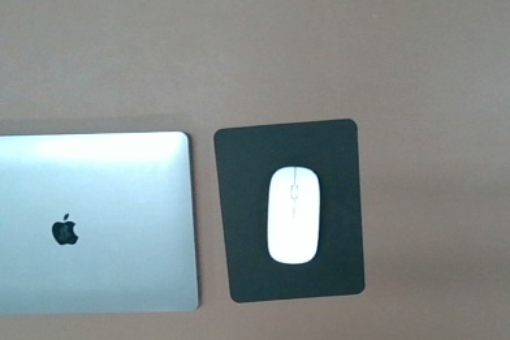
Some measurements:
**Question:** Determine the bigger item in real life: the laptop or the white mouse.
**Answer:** The laptop

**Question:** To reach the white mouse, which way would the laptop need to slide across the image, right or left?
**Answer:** Right

